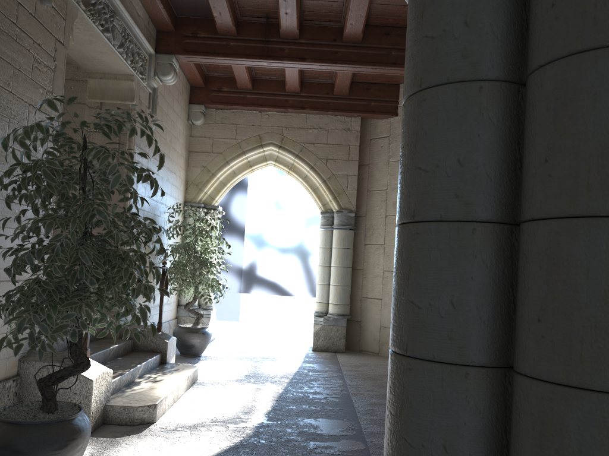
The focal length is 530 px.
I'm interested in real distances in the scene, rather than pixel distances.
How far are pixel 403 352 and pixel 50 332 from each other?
1.59m

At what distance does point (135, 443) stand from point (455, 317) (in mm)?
2423

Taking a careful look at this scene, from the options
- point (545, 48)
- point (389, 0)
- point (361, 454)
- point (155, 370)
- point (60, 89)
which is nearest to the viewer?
point (545, 48)

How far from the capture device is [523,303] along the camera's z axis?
0.80m

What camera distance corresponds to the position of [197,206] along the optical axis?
653 centimetres

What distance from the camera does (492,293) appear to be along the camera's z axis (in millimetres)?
841

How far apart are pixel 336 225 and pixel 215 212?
5.05 feet

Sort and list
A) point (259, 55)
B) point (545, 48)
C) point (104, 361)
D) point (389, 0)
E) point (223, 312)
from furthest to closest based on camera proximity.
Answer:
point (223, 312) > point (259, 55) > point (389, 0) > point (104, 361) > point (545, 48)

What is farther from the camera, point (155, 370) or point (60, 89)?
point (155, 370)

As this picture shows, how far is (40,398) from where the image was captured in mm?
2872

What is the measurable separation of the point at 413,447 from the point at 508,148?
20.4 inches

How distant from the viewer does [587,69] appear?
0.73 metres

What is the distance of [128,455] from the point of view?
261 cm

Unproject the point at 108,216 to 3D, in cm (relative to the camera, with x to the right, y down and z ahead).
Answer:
(-78, -14, 210)

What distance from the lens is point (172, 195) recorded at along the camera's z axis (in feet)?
19.5

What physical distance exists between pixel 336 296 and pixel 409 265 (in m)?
5.59

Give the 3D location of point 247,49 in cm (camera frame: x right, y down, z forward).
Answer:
(-54, -192, 498)

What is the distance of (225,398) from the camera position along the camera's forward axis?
152 inches

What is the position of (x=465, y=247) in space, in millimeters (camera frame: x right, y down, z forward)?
(260, -7, 851)

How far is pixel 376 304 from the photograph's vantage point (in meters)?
6.48

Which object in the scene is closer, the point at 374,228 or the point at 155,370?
the point at 155,370

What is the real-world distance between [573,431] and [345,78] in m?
5.64

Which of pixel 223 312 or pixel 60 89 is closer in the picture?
pixel 60 89
